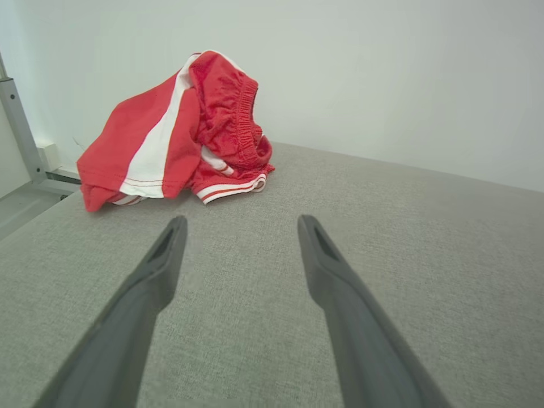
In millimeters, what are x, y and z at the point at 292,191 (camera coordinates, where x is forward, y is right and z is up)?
(354, 25, 16)

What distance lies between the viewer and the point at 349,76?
2.022 ft

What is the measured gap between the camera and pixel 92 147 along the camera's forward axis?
0.969ft

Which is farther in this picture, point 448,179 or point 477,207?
point 448,179

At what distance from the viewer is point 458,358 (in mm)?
201

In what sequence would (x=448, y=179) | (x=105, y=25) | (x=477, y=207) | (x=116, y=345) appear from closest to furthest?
(x=116, y=345), (x=477, y=207), (x=448, y=179), (x=105, y=25)

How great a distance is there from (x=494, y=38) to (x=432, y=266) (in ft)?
1.72

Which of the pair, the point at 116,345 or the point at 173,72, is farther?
the point at 173,72

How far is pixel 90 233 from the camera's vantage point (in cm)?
25.6

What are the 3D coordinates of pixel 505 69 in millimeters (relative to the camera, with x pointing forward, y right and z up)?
(563, 441, 255)

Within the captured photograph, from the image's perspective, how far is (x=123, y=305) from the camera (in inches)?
2.58

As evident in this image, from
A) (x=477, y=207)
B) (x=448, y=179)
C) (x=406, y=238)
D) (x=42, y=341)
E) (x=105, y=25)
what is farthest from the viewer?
(x=105, y=25)

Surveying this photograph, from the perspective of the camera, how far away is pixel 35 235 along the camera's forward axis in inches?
9.88

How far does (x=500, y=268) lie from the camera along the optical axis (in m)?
0.28

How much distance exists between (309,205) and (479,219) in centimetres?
20.1

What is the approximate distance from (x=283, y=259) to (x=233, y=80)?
21.9 centimetres

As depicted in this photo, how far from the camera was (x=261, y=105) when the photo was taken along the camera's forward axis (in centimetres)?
67.0

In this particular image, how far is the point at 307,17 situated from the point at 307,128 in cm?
22.5

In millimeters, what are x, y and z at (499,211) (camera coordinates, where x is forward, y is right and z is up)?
(374, 287, -9)

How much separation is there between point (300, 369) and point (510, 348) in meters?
0.16

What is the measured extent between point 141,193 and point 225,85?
16.0 centimetres

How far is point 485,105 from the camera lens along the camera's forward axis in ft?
1.96

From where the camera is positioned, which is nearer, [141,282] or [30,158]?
[141,282]
